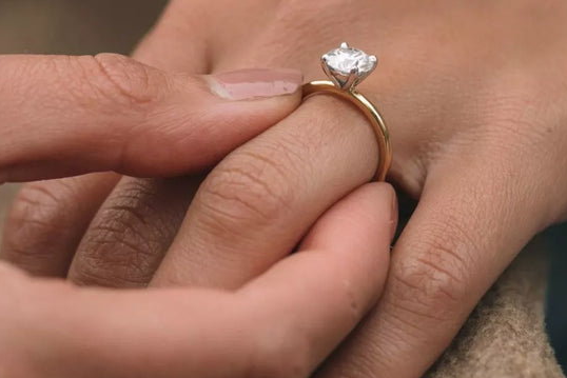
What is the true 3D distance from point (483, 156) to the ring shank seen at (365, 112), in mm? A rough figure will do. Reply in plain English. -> Close to 20 mm.
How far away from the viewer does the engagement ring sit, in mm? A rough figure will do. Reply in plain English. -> Its depth is about 217 mm.
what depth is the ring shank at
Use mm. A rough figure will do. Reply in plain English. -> Roughly 217 mm.
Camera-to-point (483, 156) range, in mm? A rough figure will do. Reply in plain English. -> I'd say 219 mm.
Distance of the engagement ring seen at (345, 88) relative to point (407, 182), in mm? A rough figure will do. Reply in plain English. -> ~19 mm
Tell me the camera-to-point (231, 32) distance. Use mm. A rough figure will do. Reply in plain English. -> The depth is 243 mm.
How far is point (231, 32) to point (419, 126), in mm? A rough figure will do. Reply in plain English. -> It's about 40 mm.
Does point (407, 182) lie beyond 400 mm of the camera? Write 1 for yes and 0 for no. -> 0
